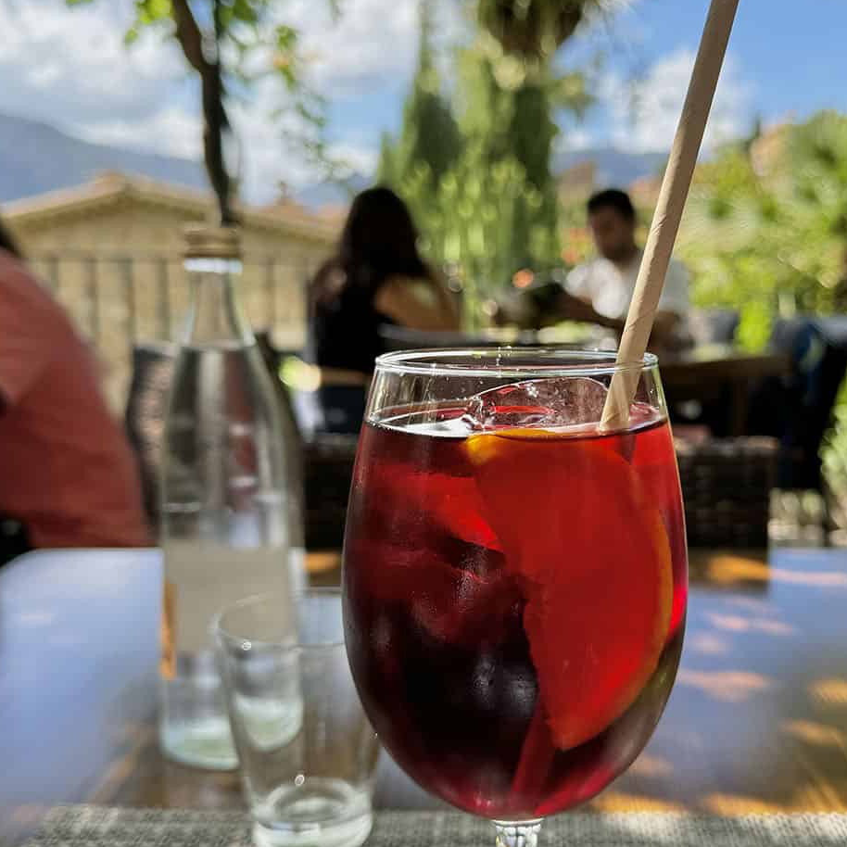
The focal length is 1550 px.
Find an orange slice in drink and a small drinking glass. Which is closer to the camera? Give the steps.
Orange slice in drink: pixel (581, 569), depth ≈ 42.1 cm
Small drinking glass: pixel (299, 726), depth ≈ 56.8 cm
Depths: 42.1 < 56.8
Answer: orange slice in drink
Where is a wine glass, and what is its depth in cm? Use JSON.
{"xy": [510, 639], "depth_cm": 42.0}
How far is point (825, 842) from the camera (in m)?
0.549
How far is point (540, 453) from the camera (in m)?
0.426
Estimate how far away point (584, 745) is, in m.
0.426
